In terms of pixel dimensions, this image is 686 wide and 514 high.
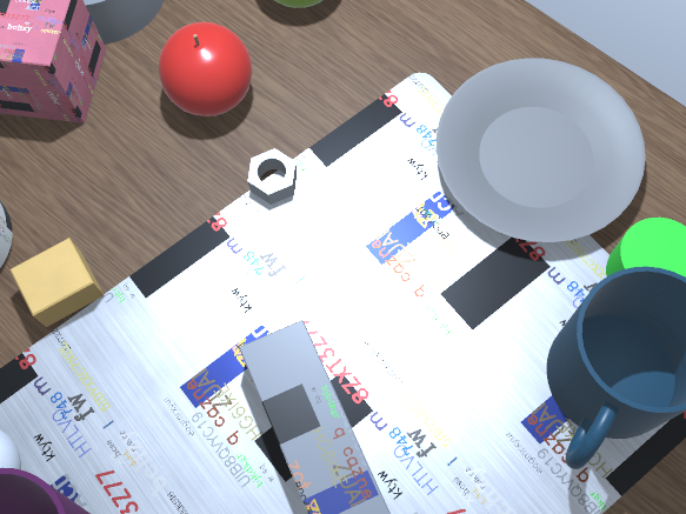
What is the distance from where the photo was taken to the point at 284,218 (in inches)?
24.19

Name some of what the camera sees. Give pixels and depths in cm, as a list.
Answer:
- plate (540, 149): 62.5 cm
- mug (637, 355): 56.7 cm
- nut (270, 164): 62.0 cm

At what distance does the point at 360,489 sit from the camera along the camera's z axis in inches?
20.06

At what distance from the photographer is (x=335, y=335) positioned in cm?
58.2

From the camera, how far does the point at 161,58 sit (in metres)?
0.61

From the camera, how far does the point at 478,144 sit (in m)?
0.63

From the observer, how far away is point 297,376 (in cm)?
53.5

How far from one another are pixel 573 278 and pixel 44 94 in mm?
397

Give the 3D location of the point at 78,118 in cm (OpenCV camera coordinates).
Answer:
(-19.7, -10.3, 64.1)

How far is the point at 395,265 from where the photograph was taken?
599 millimetres

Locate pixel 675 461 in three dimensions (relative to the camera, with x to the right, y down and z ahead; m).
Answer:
(0.214, 0.131, 0.547)

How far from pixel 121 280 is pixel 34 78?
5.99 inches

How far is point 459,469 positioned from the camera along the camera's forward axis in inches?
21.55

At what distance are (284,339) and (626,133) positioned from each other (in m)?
0.29
